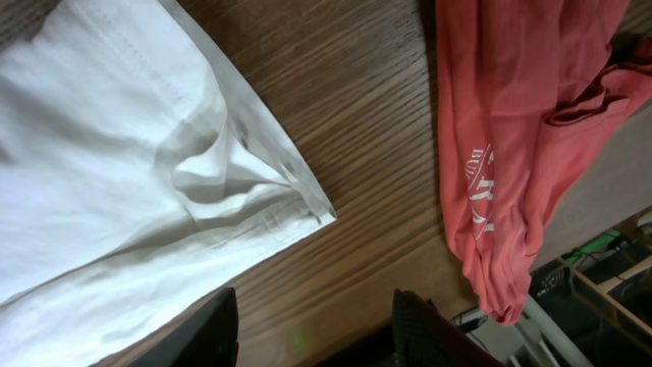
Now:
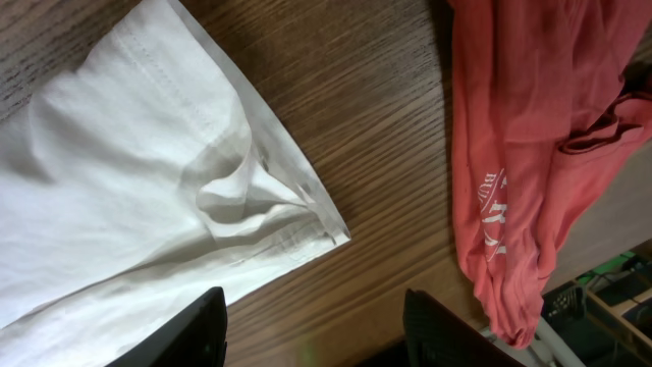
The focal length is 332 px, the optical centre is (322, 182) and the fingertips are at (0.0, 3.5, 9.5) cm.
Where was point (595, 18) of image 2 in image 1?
out of view
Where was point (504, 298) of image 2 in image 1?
[493, 275]
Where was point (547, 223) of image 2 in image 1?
[534, 199]
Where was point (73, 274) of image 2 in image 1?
[47, 261]
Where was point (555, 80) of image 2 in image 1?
[542, 49]
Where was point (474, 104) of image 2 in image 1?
[459, 76]
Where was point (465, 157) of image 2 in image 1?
[451, 132]
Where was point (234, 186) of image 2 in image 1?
[212, 164]
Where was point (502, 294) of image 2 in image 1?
[491, 271]
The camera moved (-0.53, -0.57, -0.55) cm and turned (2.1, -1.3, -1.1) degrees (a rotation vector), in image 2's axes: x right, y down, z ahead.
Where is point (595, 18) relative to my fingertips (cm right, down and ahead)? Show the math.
In image 1: out of view, so can't triangulate
Depth by eye ≈ 15.7 cm
Right of the camera ≈ 13.1 cm
Down from the camera ≈ -7.9 cm
From the fingertips = (right, down, depth) − fingertips = (13.1, -7.9, 15.7) − (0.0, 3.5, 9.5) = (13.1, -11.4, 6.2) cm
Would the fingertips close on that exact spot? no
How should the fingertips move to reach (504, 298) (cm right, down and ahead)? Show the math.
In image 1: (493, 275)
Lens distortion: small
With the camera's turn undone = (493, 275) rotated by (-2.1, 1.3, 1.1) degrees = (503, 293)
Disparity in y = 293 − 298 = -5 px, too small to triangulate
Depth by eye ≈ 28.4 cm
Right of the camera ≈ 15.8 cm
Down from the camera ≈ 10.0 cm
From the fingertips = (right, down, depth) − fingertips = (15.8, 10.0, 28.4) − (0.0, 3.5, 9.5) = (15.8, 6.5, 18.9) cm
Would the fingertips close on that exact spot? no
